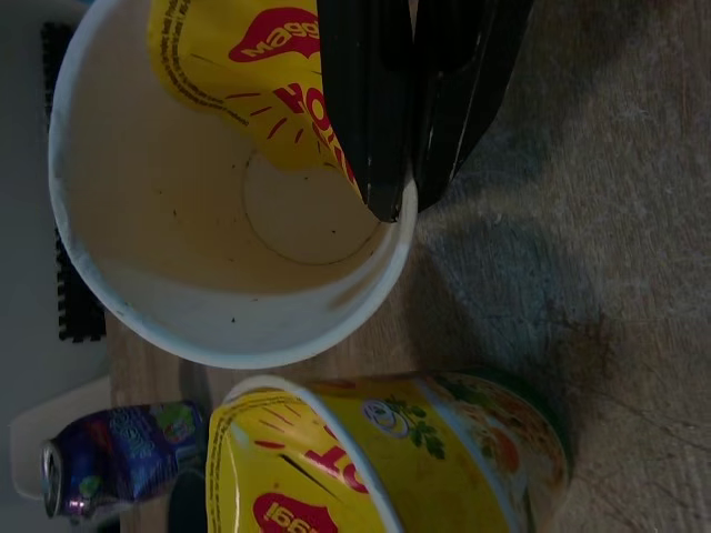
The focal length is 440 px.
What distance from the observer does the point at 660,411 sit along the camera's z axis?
0.447 ft

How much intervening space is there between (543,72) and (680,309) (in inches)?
3.55

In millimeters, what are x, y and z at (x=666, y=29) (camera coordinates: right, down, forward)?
(90, -71, 127)

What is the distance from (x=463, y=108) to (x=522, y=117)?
4.17 inches

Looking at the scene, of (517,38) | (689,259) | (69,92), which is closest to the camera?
(517,38)

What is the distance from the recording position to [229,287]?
0.131m

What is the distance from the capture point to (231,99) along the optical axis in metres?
0.126

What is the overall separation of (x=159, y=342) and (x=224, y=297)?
0.108 ft

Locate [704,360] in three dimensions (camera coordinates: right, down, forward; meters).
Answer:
(0.102, 0.025, 0.127)

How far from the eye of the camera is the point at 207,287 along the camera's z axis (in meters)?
0.125

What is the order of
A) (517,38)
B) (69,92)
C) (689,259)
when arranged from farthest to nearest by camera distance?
1. (689,259)
2. (69,92)
3. (517,38)

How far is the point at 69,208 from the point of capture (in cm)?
9.5

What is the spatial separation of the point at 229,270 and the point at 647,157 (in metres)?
0.135

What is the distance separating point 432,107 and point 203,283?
8.5 centimetres

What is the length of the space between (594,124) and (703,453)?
0.107 m

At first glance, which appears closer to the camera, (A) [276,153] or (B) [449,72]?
(B) [449,72]

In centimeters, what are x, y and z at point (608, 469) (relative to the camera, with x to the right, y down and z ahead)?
(8.6, 6.6, 14.7)

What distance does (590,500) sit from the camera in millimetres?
153

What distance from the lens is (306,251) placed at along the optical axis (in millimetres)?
162

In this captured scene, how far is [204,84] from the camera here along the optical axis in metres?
0.118

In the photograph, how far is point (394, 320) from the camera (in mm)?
210

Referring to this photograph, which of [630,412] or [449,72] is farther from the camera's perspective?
[630,412]

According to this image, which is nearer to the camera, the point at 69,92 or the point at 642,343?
the point at 69,92
